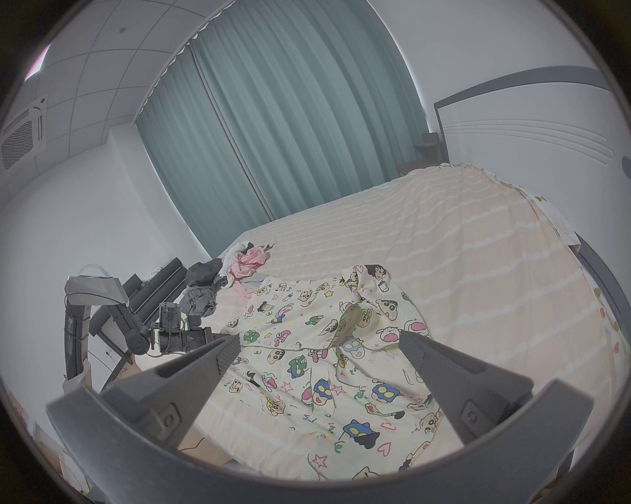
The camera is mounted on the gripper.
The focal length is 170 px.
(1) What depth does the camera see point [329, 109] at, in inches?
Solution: Its depth is about 45.3 in.
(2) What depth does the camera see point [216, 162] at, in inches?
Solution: Its depth is about 64.1 in.
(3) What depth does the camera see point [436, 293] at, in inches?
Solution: Its depth is about 12.0 in.
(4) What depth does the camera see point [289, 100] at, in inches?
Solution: Its depth is about 45.4 in.
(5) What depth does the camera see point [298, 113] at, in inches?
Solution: Its depth is about 47.7 in.
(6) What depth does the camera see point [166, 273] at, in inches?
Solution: Its depth is about 76.2 in.
